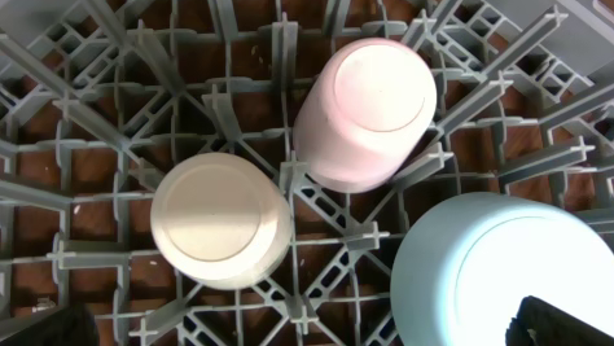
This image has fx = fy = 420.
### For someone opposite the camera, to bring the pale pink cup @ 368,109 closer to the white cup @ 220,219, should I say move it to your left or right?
right

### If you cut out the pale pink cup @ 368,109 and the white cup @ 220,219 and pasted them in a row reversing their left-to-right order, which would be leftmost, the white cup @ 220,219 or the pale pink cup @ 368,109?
the pale pink cup

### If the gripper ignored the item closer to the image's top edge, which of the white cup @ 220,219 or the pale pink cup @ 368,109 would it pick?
the white cup

